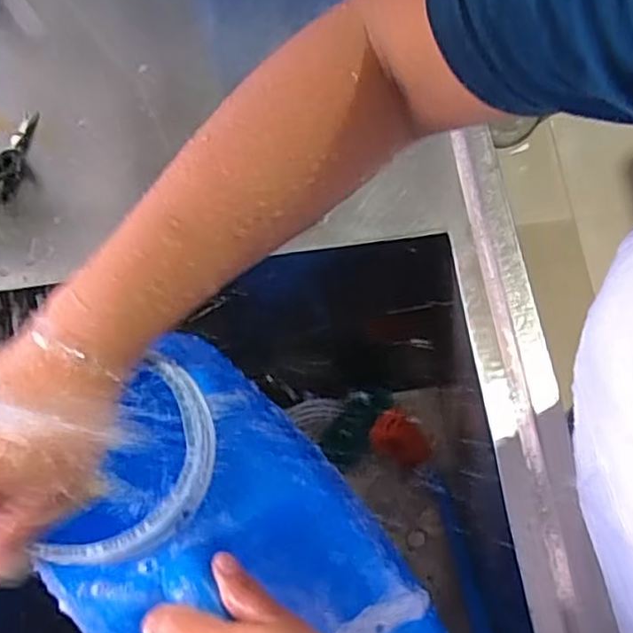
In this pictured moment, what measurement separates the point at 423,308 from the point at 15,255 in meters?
0.447

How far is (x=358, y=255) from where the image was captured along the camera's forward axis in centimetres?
62.6

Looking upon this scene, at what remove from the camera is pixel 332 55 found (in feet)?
1.093

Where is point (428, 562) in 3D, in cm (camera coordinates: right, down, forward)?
(14.0, 30.7, 79.1)

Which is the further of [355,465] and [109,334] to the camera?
[355,465]

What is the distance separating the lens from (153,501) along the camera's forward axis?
0.357m

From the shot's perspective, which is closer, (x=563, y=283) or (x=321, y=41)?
(x=321, y=41)

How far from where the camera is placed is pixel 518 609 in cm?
49.4

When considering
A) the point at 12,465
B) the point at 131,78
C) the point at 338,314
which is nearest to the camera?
the point at 12,465

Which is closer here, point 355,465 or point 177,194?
point 177,194

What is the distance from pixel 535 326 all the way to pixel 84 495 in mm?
377

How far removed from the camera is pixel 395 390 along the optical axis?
878 millimetres

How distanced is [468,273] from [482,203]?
2.82 inches

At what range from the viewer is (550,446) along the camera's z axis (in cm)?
50.9

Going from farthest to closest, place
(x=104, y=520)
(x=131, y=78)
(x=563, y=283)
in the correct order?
(x=563, y=283) → (x=131, y=78) → (x=104, y=520)

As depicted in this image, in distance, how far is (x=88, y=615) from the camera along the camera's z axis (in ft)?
1.244

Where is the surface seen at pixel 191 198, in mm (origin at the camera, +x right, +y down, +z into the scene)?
(-58, -55, 344)

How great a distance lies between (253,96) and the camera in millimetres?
342

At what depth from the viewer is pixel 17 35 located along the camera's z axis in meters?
0.955

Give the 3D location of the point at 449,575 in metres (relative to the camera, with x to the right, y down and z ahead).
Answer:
(0.164, 0.320, 0.778)

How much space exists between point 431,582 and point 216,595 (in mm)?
511

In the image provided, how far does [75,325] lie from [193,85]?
0.465m

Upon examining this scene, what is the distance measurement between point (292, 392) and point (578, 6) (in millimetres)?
668
